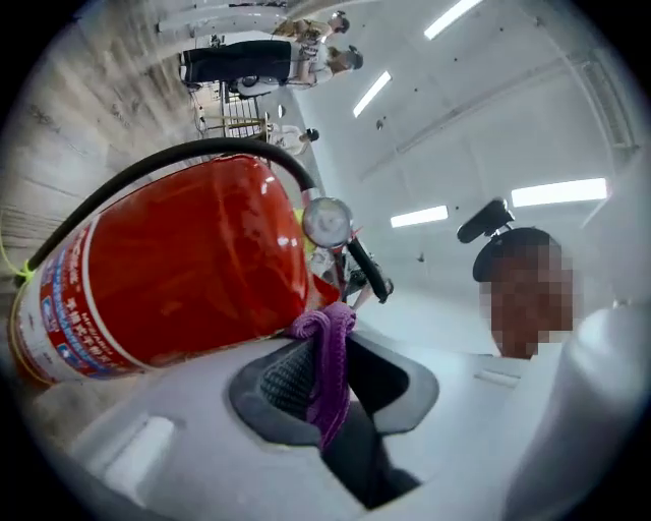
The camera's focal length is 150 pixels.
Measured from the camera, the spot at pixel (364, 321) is 2.53 m away.
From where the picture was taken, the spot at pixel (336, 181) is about 3.91 m away.
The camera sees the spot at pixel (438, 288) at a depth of 2.64 m.
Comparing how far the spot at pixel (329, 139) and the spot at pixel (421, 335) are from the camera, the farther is the spot at pixel (329, 139).
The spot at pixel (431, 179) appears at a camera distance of 2.42 m.
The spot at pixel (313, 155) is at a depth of 3.63 m.
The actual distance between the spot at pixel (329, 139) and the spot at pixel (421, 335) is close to 5.05 m.
